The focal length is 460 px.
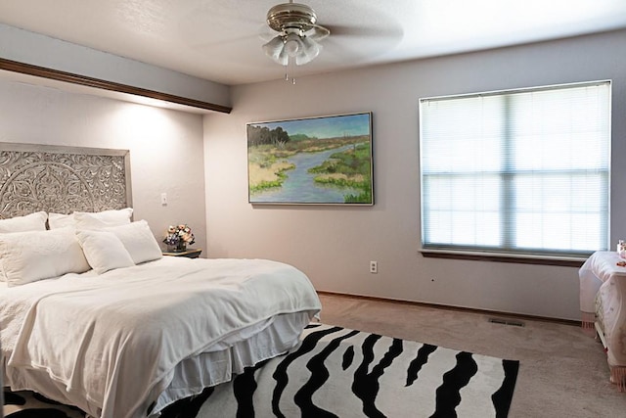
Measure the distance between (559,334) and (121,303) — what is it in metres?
3.32

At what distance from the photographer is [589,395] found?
2678 mm

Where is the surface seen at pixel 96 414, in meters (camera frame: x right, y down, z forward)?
(-1.13, 1.07, 2.37)

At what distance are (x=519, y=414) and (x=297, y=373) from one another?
1.34 m

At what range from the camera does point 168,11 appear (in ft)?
10.4

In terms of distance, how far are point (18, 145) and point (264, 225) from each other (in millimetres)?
2633

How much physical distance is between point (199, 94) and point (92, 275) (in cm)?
251

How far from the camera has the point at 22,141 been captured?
3.78m

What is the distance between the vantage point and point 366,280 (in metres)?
4.90

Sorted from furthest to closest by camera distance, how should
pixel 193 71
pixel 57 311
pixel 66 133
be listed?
pixel 193 71, pixel 66 133, pixel 57 311

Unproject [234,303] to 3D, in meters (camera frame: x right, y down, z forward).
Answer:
(-0.48, 0.58, 2.80)

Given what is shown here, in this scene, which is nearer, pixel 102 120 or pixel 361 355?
pixel 361 355

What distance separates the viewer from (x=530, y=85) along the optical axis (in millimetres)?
4012

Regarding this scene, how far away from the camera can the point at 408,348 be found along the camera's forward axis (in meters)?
3.44

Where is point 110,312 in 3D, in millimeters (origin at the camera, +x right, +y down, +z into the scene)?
(-1068, 545, 2400)

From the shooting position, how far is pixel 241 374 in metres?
3.01

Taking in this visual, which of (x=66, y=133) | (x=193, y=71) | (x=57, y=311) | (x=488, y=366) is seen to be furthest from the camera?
(x=193, y=71)

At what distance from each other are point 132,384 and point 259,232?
3.36 m

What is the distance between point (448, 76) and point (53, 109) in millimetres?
3612

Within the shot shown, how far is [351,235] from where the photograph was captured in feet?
16.2

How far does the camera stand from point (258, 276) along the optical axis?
3.15 m

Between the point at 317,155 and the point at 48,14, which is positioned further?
the point at 317,155

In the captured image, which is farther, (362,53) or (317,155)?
(317,155)
